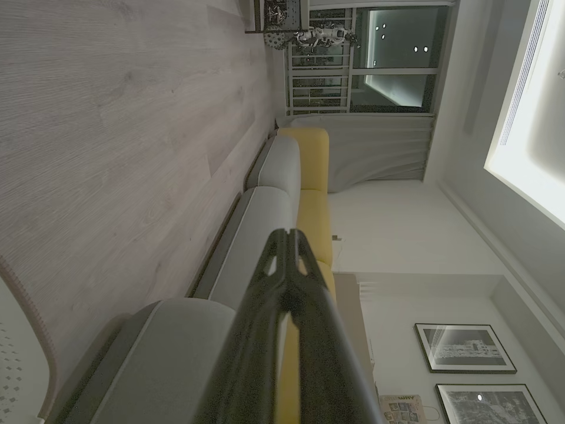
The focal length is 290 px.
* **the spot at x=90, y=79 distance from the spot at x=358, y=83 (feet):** 12.0
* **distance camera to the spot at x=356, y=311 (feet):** 7.1
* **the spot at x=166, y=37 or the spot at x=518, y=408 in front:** spot at x=166, y=37
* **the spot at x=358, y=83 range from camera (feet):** 12.1
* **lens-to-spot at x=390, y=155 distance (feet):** 12.3
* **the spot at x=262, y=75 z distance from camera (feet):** 8.8
